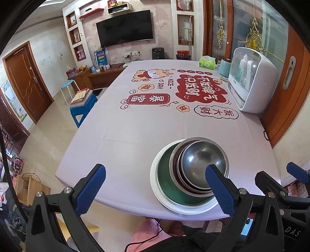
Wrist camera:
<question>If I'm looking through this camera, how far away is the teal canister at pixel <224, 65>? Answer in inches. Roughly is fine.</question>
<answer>26 inches</answer>
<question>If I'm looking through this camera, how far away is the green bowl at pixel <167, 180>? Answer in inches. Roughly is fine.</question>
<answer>11 inches</answer>
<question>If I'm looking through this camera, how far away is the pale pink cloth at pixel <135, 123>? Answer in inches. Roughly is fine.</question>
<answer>18 inches</answer>
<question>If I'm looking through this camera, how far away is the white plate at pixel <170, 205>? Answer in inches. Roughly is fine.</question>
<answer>10 inches</answer>
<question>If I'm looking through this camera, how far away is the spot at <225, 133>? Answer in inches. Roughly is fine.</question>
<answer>15 inches</answer>
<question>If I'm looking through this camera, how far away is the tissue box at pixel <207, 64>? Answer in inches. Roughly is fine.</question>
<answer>30 inches</answer>
